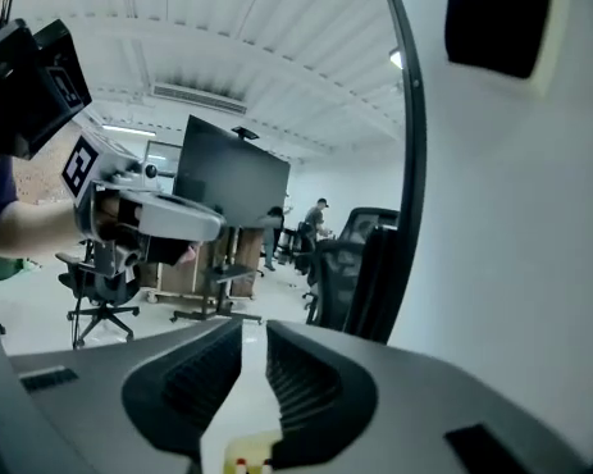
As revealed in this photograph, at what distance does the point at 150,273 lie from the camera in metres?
1.637

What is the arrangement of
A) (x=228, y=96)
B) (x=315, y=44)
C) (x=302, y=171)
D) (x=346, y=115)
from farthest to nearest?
(x=302, y=171) > (x=346, y=115) > (x=228, y=96) > (x=315, y=44)

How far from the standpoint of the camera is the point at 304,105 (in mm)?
2740

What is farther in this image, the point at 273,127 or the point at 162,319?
the point at 273,127

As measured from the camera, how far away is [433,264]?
0.108 meters

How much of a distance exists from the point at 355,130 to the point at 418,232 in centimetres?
396.8

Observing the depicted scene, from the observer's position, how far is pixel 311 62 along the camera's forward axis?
1.763 metres

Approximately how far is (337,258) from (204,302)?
1.377 metres

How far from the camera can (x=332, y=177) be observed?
4353 mm

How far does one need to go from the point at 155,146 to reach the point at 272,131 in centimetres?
276.6

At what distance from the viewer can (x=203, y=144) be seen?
1.082 m

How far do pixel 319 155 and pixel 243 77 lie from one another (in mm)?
2923

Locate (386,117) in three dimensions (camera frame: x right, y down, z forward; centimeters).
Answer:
(150.2, -184.9, 273.2)

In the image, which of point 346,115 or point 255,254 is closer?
point 255,254

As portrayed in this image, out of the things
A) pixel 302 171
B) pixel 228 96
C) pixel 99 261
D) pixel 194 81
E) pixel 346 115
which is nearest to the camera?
pixel 99 261

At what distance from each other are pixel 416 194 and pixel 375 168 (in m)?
3.811

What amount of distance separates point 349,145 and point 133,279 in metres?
4.415

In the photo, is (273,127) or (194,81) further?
(273,127)

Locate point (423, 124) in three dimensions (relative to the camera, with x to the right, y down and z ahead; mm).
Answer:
(93, -76, 118)

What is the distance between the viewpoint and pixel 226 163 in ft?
4.232

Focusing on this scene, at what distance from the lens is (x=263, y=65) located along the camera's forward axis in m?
1.641

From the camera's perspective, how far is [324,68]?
1.864 metres

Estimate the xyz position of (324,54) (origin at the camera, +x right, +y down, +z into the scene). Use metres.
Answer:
(0.405, -1.948, 1.628)
